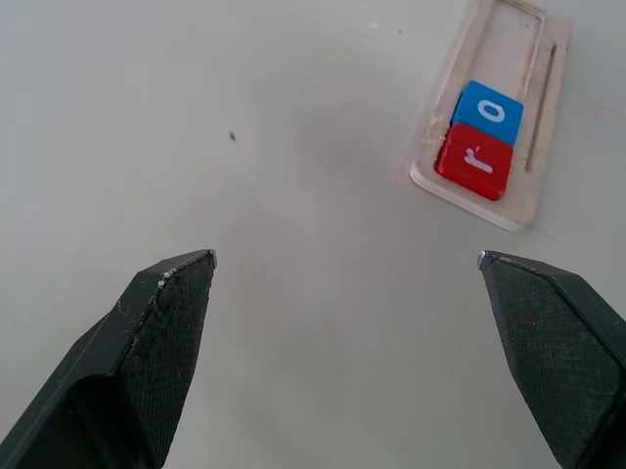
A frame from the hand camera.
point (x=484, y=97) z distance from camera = 19.1 cm.
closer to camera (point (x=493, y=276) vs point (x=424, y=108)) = Point (x=493, y=276).
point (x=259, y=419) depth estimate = 10.4 cm.
